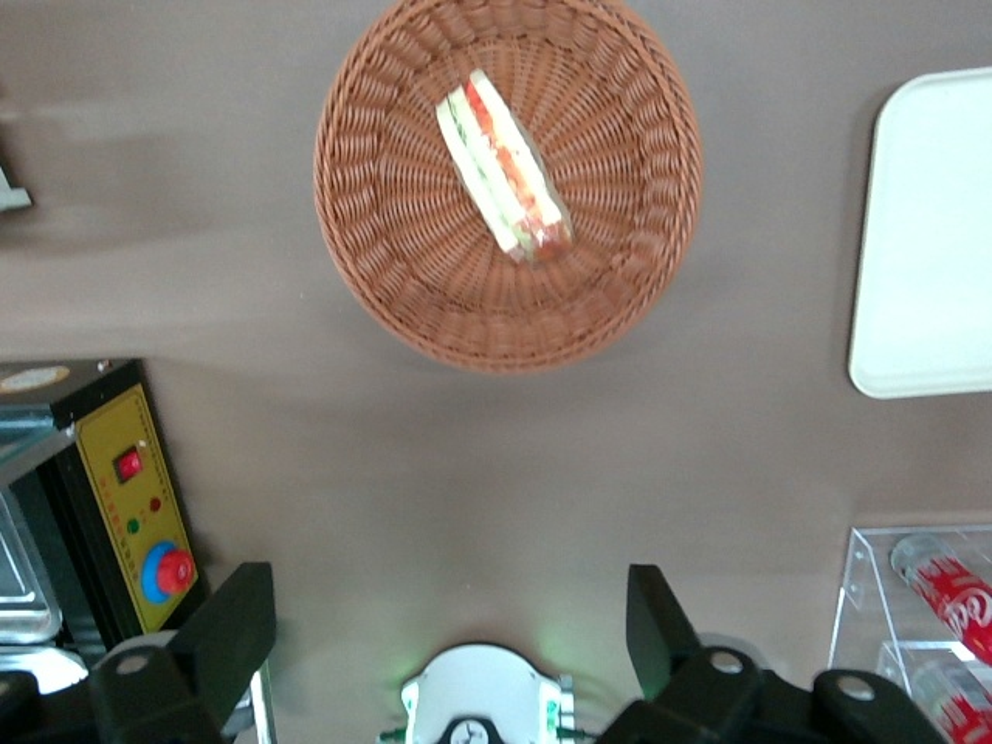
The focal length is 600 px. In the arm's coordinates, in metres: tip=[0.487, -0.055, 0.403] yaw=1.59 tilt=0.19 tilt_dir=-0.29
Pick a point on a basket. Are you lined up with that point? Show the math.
Basket: at (374, 233)
Where the gripper would land: (510, 288)
Error right in the image ≈ -0.113 m
Error up in the image ≈ 0.048 m
Image right, in the arm's axes = (cos(yaw), sin(yaw)) = (cos(1.59), sin(1.59)) = (-0.019, 1.000)
Image up, in the arm's axes = (-sin(yaw), cos(yaw)) = (-1.000, -0.019)
Move = error right · image right + error up · image up = -0.113 · (-0.019, 1.000) + 0.048 · (-1.000, -0.019) = (-0.046, -0.114) m
Target = tip + move = (0.487, -0.055) + (-0.046, -0.114) = (0.441, -0.169) m
Distance to move = √((-0.046)² + (-0.114)²) = 0.123 m
Lined up (within 0.02 m)? 0.123 ≥ 0.02, so no
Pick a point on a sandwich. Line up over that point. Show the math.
Sandwich: at (504, 165)
Where the gripper would land: (510, 288)
Error right in the image ≈ 0.000 m
Error up in the image ≈ 0.102 m
Image right, in the arm's axes = (cos(yaw), sin(yaw)) = (cos(1.59), sin(1.59)) = (-0.019, 1.000)
Image up, in the arm's axes = (-sin(yaw), cos(yaw)) = (-1.000, -0.019)
Move = error right · image right + error up · image up = 0.000 · (-0.019, 1.000) + 0.102 · (-1.000, -0.019) = (-0.102, -0.002) m
Target = tip + move = (0.487, -0.055) + (-0.102, -0.002) = (0.385, -0.057) m
Distance to move = √((-0.102)² + (-0.002)²) = 0.102 m
Lined up before moving (within 0.02 m)? 0.102 ≥ 0.02, so no
